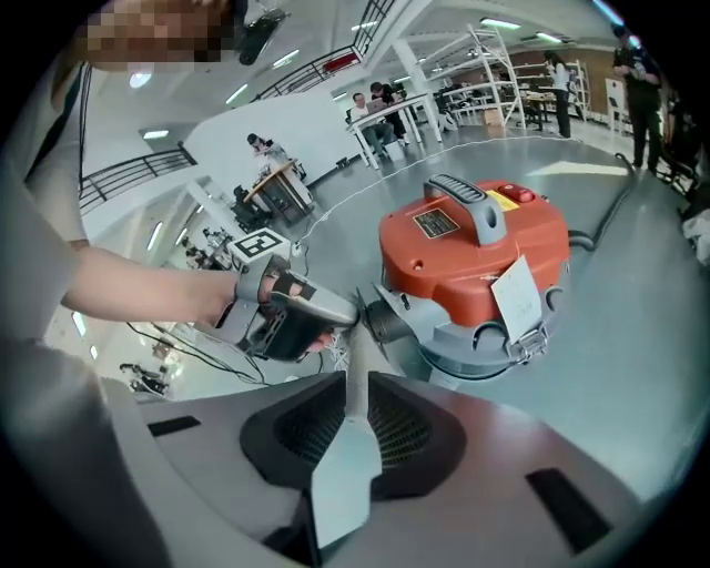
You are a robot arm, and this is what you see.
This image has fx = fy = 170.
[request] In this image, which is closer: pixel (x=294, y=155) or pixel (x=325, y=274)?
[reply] Pixel (x=325, y=274).
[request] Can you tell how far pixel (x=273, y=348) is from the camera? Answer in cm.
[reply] Approx. 18.7 cm.
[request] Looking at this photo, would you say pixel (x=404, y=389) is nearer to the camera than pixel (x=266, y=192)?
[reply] Yes.
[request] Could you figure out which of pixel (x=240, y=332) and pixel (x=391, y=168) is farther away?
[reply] Pixel (x=391, y=168).
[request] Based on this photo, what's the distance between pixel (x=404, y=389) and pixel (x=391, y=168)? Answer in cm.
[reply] Approx. 255.6 cm.
